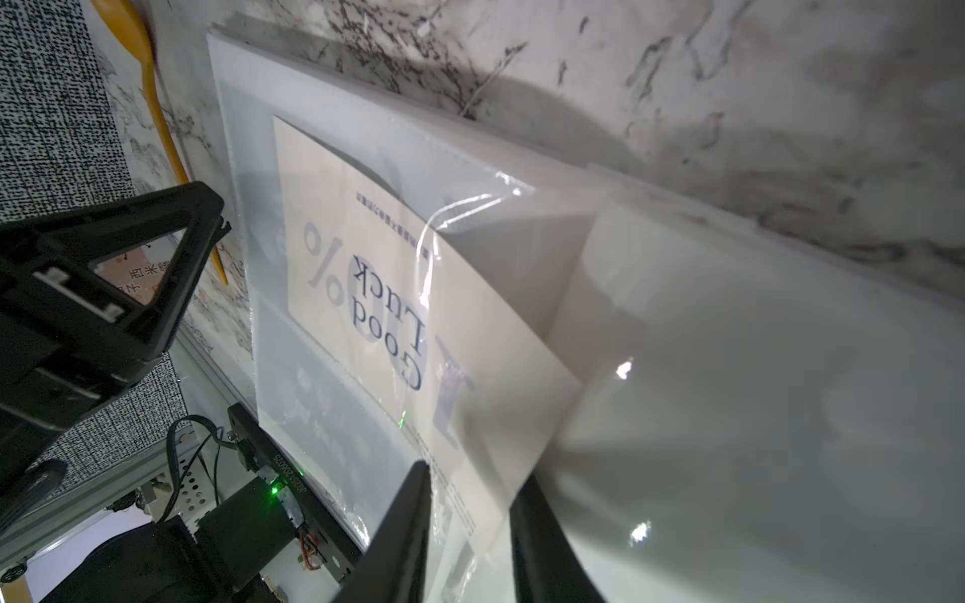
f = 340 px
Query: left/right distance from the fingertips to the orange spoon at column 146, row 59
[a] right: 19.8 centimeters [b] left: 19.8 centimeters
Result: b
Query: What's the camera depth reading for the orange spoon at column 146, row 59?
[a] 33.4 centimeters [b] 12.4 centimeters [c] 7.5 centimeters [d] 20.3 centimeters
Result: d
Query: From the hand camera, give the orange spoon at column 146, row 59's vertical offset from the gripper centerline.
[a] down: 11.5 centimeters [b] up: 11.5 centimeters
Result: b
